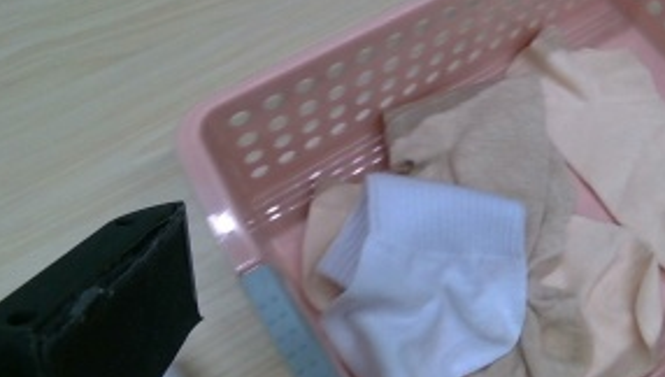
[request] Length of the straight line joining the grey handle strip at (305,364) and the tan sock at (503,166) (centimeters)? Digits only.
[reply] 14.2
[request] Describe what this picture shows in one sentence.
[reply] A pink plastic basket holding a white sock and several beige and tan fabric items sits on a pale wood-grain surface, with a black gripper part at the lower left.
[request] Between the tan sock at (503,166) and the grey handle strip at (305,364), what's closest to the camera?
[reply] grey handle strip
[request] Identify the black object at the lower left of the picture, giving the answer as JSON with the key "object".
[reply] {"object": "gripper finger"}
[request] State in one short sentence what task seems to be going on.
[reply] A gripper seems to be picking up socks from a basket or putting them into it.
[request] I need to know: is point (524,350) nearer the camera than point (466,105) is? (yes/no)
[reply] Yes.
